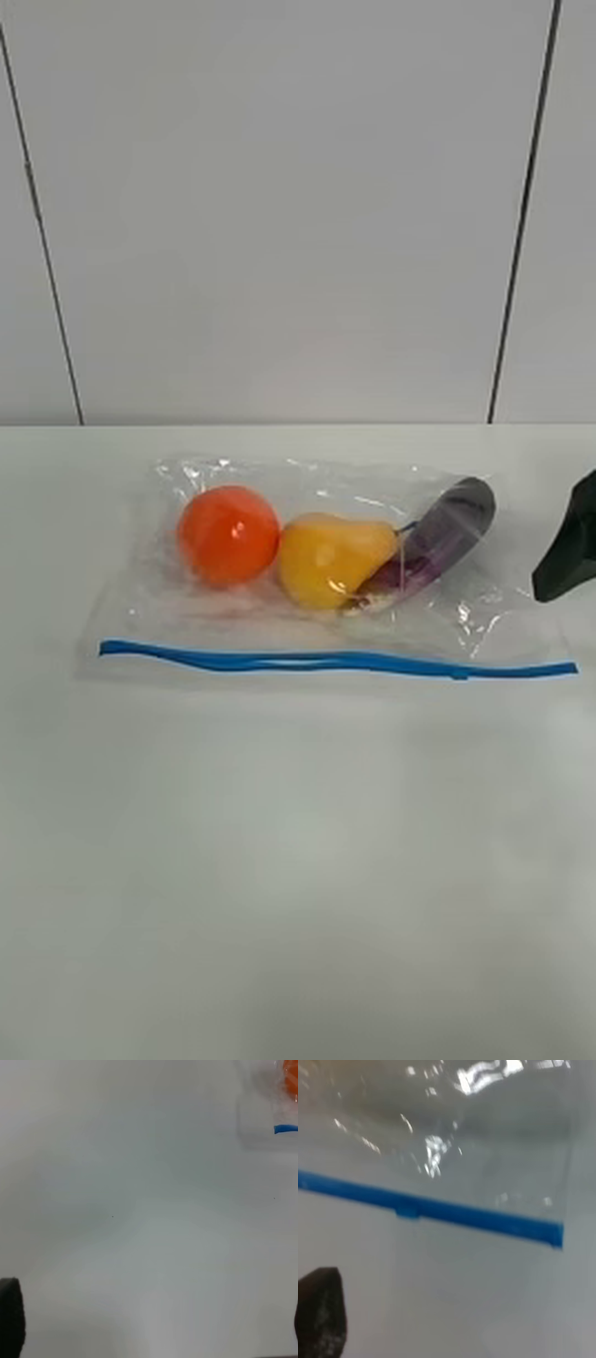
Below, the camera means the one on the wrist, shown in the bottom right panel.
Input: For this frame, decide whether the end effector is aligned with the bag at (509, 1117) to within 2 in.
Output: yes
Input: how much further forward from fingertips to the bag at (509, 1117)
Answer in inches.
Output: about 5.1 in
